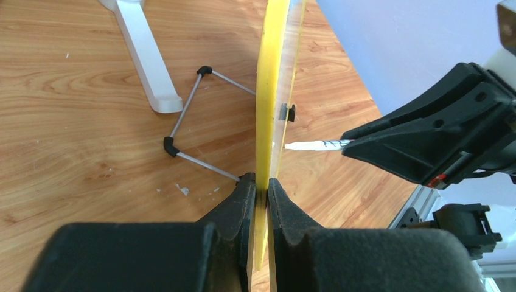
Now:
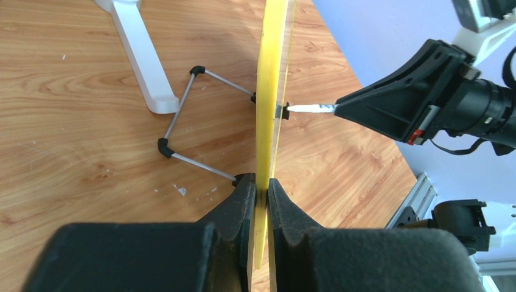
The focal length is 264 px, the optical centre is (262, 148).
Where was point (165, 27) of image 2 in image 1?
[169, 25]
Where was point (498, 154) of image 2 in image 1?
moved
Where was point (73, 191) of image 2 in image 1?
[76, 191]
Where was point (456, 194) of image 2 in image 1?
[458, 196]
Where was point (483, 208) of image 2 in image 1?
[487, 213]
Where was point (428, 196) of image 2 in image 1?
[431, 198]
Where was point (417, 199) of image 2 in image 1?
[420, 200]
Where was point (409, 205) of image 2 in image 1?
[411, 206]
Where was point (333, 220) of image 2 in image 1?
[335, 221]
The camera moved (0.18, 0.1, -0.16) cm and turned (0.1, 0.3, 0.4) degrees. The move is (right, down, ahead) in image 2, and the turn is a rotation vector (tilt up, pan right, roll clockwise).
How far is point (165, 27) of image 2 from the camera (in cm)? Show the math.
Match in image 1: (169, 25)
Lens distortion: small
Corrected for the turn = (169, 25) rotated by (-0.1, -0.3, -0.4) degrees = (167, 26)
Disparity in x = 167 − 165 = 2 px, too small to triangulate
Depth by eye ≈ 38.4 cm
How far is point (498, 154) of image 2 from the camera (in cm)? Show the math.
Match in image 1: it moved, so can't triangulate
Depth by eye ≈ 30.1 cm
